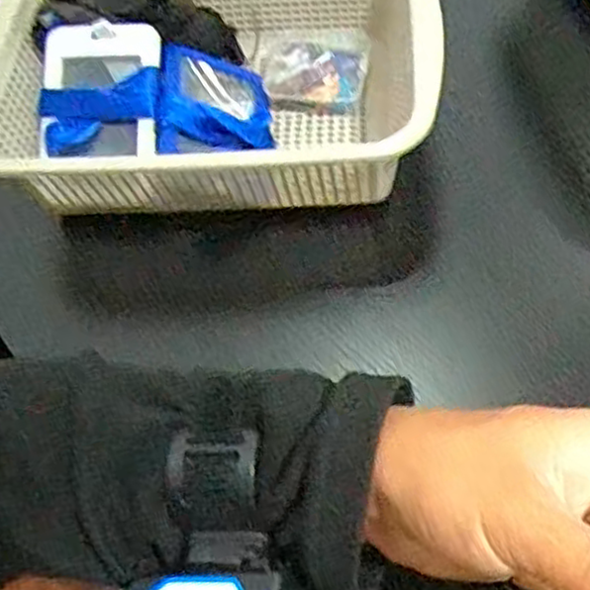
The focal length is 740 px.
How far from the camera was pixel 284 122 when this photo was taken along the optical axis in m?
0.48

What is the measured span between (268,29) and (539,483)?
0.39m

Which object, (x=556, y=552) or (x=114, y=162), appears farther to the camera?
(x=114, y=162)

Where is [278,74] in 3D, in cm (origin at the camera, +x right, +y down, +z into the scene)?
(-1.0, -14.6, 48.5)

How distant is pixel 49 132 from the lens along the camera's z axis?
0.45 m

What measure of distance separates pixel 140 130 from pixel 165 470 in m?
0.23

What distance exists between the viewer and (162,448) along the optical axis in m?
0.29

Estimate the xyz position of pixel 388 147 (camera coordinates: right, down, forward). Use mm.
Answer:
(47, -74, 364)

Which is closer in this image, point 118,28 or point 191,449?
point 191,449

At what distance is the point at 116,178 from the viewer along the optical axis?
403 millimetres

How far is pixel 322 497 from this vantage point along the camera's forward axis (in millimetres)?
279

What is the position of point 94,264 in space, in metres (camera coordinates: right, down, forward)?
(-0.142, -0.022, 0.542)

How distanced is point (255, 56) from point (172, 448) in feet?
1.01

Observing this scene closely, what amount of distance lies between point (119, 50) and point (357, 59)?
0.15 m

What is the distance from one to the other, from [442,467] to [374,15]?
1.136 feet

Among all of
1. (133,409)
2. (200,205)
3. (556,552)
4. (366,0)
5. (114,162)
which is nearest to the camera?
(556,552)

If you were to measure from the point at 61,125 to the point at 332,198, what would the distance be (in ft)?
0.55

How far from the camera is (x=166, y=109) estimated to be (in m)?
0.43

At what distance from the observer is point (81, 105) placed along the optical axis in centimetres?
43.9

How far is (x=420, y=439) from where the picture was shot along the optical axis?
25.4 centimetres

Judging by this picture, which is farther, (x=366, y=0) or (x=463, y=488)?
(x=366, y=0)

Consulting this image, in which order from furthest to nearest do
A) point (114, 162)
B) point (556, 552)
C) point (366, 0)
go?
point (366, 0) → point (114, 162) → point (556, 552)

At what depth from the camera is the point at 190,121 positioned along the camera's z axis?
0.43 metres
